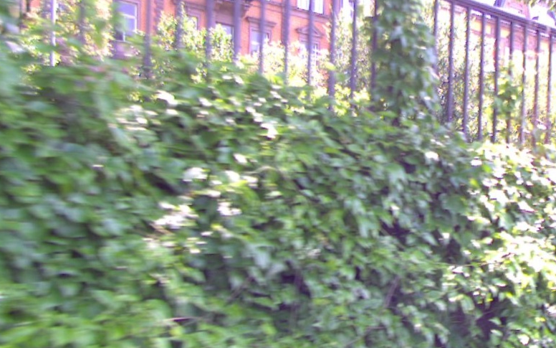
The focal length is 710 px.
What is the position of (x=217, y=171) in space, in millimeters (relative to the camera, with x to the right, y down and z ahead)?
(-218, -5, 2776)

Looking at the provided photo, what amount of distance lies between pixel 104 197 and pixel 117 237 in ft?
0.42

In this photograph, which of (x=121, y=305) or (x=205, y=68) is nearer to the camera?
(x=121, y=305)

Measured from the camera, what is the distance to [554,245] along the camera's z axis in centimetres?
389

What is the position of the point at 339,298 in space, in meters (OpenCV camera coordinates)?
(0.25, 0.48, 2.81)

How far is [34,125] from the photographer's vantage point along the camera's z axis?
2.27m

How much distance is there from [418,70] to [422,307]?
1.16 meters

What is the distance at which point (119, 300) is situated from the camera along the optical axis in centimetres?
218

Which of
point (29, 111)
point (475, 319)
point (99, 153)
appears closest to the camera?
point (29, 111)

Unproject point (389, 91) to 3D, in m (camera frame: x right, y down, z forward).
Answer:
(0.58, -0.41, 3.66)

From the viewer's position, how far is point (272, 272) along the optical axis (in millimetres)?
2696

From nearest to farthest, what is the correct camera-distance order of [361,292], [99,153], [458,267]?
1. [99,153]
2. [361,292]
3. [458,267]

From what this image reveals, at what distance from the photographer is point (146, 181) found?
2.60 meters

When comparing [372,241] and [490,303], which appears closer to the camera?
[372,241]

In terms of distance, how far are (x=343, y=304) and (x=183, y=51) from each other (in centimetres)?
124

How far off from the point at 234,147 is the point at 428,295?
1015 millimetres

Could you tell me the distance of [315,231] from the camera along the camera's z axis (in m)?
2.80

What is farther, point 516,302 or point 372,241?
point 516,302

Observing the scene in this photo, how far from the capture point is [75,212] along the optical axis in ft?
7.45

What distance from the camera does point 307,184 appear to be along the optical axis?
9.35 ft

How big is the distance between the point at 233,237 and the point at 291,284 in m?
0.32

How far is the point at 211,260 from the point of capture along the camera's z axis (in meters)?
2.48

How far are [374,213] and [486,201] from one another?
82 centimetres
